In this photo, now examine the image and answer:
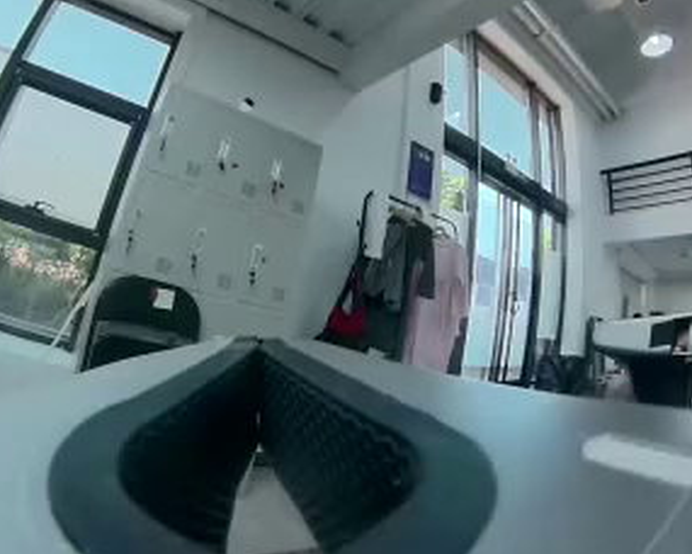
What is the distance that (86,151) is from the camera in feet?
5.63

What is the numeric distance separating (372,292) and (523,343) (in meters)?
3.37

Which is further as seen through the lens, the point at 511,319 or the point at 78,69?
the point at 511,319

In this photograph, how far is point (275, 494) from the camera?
6.368 ft

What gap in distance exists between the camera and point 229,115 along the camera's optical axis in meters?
1.55

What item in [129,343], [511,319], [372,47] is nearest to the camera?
[129,343]

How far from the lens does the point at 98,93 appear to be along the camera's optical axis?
5.506 feet

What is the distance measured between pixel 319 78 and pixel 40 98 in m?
1.94

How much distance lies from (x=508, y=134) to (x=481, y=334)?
8.489 ft

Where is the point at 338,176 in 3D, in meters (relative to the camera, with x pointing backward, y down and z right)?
(-2.538, -0.696, -0.035)

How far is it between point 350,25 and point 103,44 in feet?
5.78

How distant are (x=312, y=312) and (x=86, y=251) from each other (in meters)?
1.46

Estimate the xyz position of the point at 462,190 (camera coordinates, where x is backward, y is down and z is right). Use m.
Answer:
(-3.987, -0.878, 1.285)

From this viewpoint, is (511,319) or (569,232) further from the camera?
(569,232)

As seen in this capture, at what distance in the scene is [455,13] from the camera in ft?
5.63

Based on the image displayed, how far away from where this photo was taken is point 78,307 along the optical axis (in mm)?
1566

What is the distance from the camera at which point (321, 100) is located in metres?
2.43

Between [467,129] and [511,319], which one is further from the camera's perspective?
[511,319]

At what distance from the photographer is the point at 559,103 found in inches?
229.64

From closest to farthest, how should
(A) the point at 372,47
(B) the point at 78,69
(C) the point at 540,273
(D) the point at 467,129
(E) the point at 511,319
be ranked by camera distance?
1. (B) the point at 78,69
2. (A) the point at 372,47
3. (D) the point at 467,129
4. (E) the point at 511,319
5. (C) the point at 540,273

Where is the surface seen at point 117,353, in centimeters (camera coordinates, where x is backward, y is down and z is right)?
(-124.7, 33.5, -82.4)

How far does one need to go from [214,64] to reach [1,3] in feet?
5.06

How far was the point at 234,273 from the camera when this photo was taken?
1.64 m
